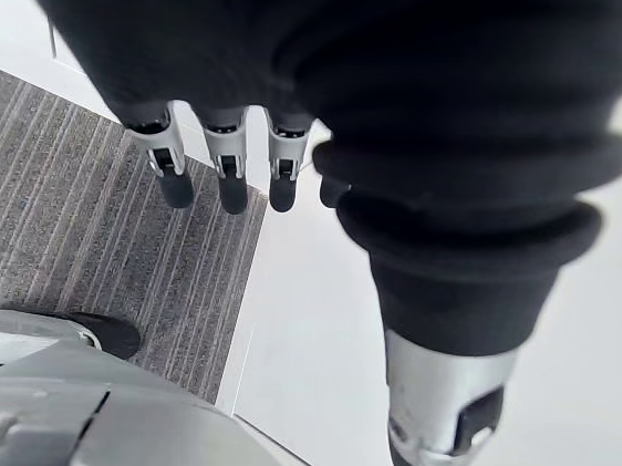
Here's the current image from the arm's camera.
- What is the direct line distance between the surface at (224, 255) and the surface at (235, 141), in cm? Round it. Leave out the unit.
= 48
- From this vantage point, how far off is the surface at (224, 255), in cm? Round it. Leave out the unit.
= 62
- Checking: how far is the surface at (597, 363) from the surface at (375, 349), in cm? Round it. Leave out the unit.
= 17
